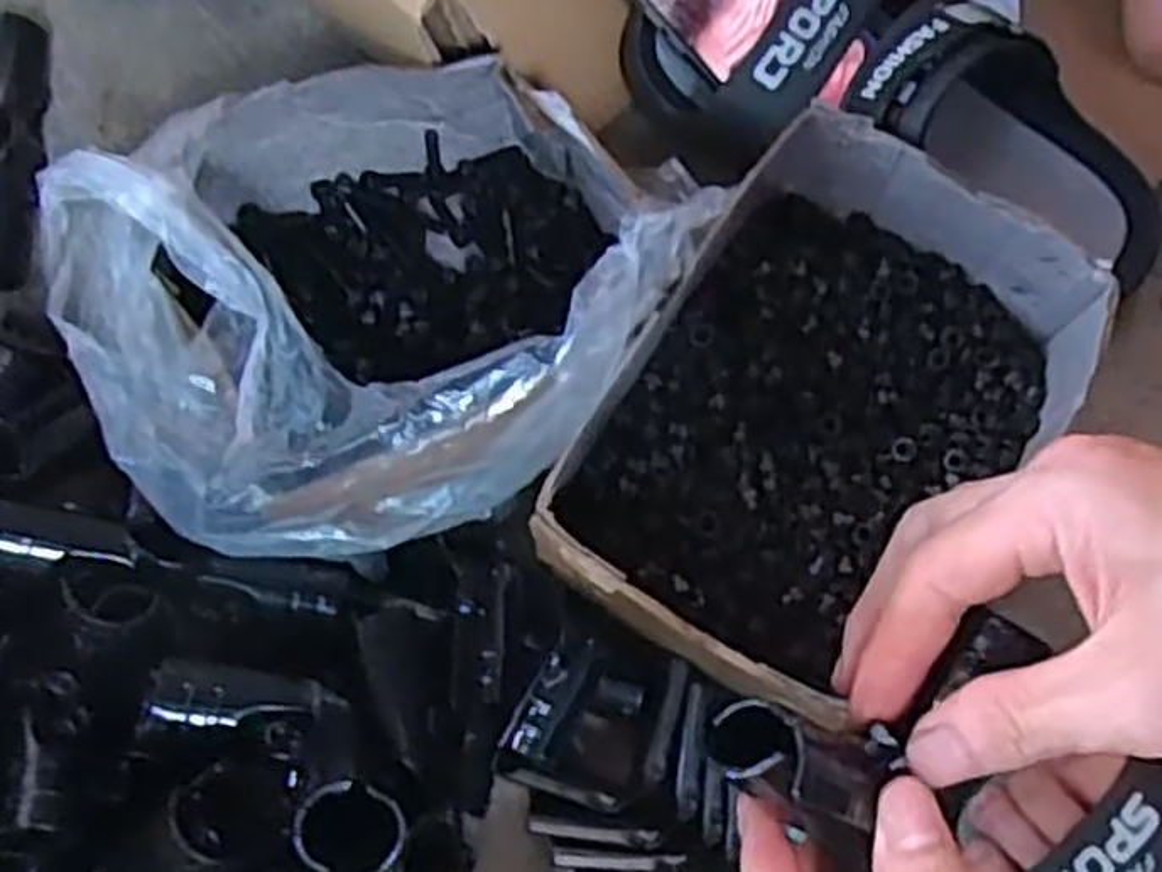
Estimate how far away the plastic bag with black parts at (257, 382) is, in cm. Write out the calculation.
Edge pixels: (40, 199), (724, 199)
Physical size ≈ 27.2 cm
Apparent size = 724 - 40 = 684 px
Focal length ≈ 1150 px
Distance = focal length × physical size / apparent size = 1150 × 27.2 / 684 = 45.7 cm
